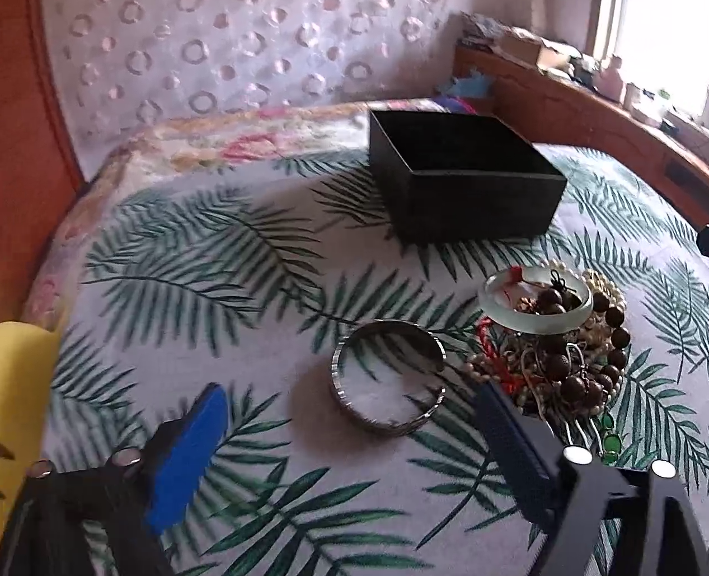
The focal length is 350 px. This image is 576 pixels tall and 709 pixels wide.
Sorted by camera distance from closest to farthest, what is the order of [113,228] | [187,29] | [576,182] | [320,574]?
[320,574]
[113,228]
[576,182]
[187,29]

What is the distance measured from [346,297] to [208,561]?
16.2 cm

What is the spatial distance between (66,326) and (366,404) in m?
0.21

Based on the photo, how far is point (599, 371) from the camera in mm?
165

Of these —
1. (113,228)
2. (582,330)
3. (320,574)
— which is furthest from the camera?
(113,228)

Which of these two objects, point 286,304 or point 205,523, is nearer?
point 205,523

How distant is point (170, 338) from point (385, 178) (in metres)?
0.19

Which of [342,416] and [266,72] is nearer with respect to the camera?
[342,416]

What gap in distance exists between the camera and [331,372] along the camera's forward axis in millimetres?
166

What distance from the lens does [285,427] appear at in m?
0.15

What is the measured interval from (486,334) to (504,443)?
10.8cm

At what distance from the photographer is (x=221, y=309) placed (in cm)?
19.7

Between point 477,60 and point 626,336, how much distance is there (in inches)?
85.43

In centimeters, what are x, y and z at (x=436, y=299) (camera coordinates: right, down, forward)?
(5.0, 0.7, 20.6)

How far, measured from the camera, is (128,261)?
0.23 m

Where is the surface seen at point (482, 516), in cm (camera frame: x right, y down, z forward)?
(5.7, 10.1, 12.0)

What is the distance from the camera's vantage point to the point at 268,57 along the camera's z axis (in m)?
1.60

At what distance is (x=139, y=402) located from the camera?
0.15 meters

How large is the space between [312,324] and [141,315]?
0.11 meters

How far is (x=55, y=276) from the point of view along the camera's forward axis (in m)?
0.51

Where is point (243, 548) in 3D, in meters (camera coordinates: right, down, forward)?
(-0.047, 0.110, 0.109)

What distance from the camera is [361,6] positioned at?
59.07 inches
